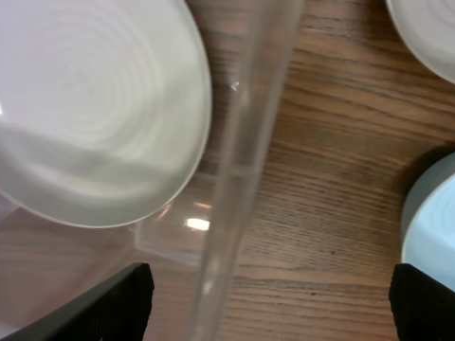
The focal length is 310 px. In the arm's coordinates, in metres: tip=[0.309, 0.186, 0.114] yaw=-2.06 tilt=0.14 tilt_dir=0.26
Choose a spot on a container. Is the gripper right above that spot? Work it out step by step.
Container: pixel (38, 260)
Going straight down, the gripper lands at: (284, 163)
Gap right in the image: about -0.215 m
Gap up in the image: about -0.099 m
Image right, in the arm's axes = (cos(yaw), sin(yaw)) = (cos(-2.06), sin(-2.06)) = (-0.470, -0.883)
Image up, in the arm's axes = (-sin(yaw), cos(yaw)) = (0.883, -0.470)
Move = gap right * image right + gap up * image up = -0.215 * (-0.470, -0.883) + (-0.099) * (0.883, -0.470) = (0.014, 0.236) m
New position = tip + move = (0.309, 0.186) + (0.014, 0.236) = (0.323, 0.422) m
Length of the move = sqrt(0.014^2 + 0.236^2) = 0.236 m
Lined up (within 0.02 m)? 0.236 >= 0.02, so no
